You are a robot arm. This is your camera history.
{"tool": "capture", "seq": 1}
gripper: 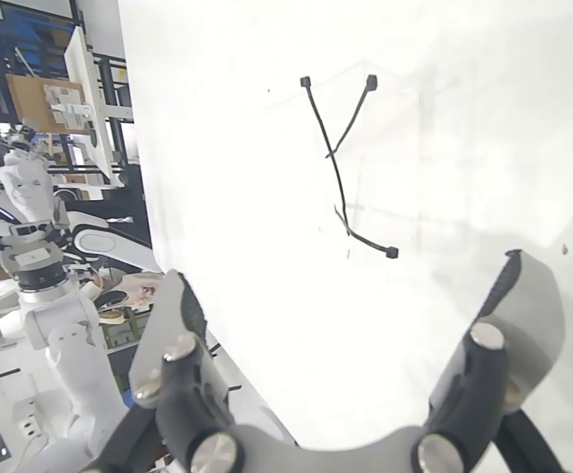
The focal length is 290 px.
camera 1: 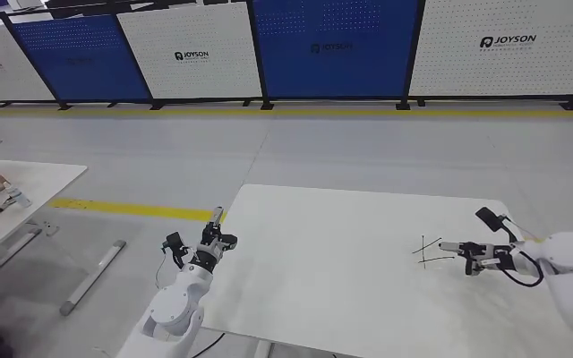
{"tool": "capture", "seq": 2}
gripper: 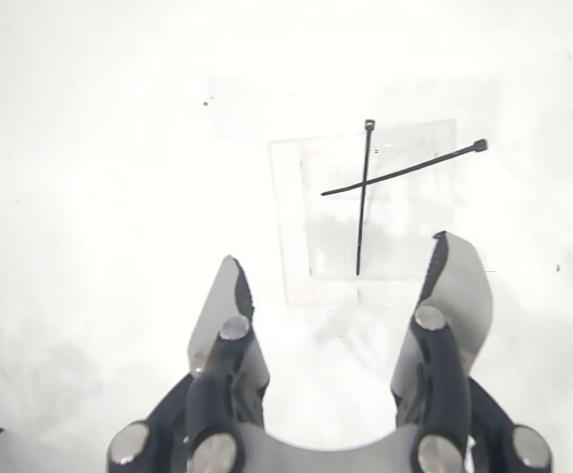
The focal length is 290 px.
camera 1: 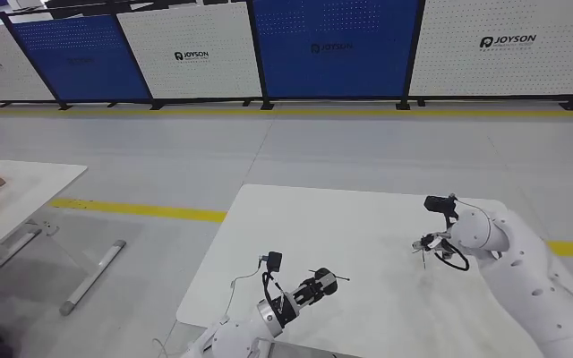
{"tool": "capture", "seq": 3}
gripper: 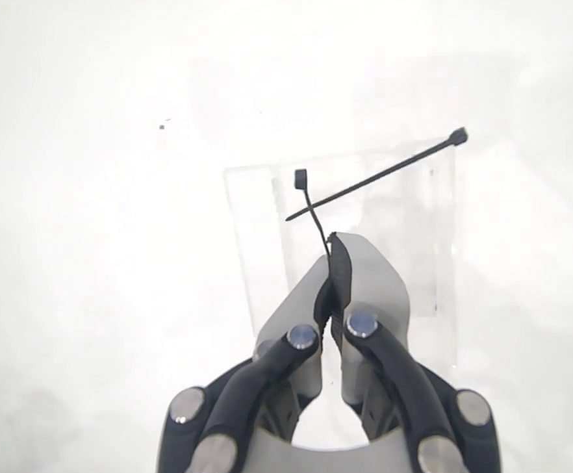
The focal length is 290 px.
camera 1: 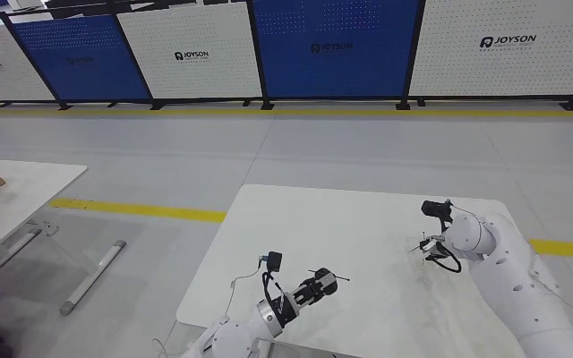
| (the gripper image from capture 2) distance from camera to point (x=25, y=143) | 0.278 m |
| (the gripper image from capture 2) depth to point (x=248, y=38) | 0.189 m |
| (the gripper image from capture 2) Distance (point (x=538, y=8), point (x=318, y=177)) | 0.139 m |
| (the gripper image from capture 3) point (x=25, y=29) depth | 0.202 m |
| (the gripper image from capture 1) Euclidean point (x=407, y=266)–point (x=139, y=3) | 0.544 m |
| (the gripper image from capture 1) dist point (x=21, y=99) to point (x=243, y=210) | 1.816 m |
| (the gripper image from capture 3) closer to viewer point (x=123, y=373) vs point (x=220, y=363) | point (x=220, y=363) |
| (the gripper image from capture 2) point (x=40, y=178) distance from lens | 0.282 m |
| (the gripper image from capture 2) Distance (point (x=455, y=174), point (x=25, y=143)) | 0.318 m |
